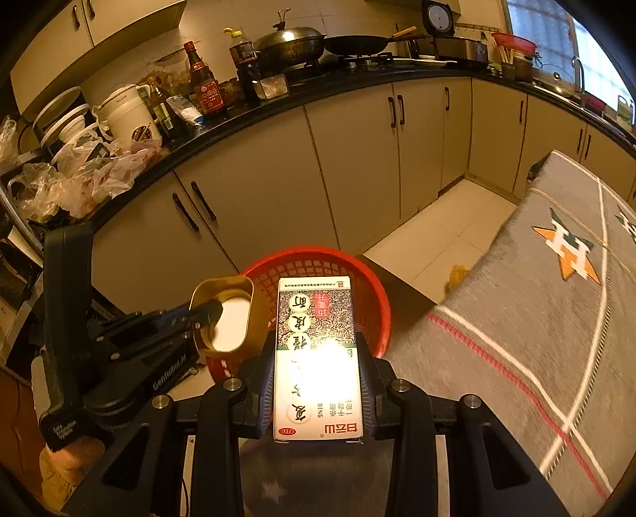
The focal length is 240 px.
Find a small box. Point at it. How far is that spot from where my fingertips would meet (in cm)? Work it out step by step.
Where the fingertips would meet: pixel (315, 341), depth ~ 12.9 cm
Small box: pixel (317, 376), depth ~ 8.9 cm
Ahead = object depth - fingertip depth = 8.9 - 12.9 = -4.0 cm
Right of the fingertips ~ 0.0 cm
Down from the fingertips ~ 0.3 cm
Total distance = sqrt(ahead**2 + right**2 + down**2) = sqrt((-4.0)**2 + 0.0**2 + 0.3**2) = 4.0 cm
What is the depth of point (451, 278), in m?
0.865
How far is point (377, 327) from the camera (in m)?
0.232
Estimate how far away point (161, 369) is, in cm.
10.6
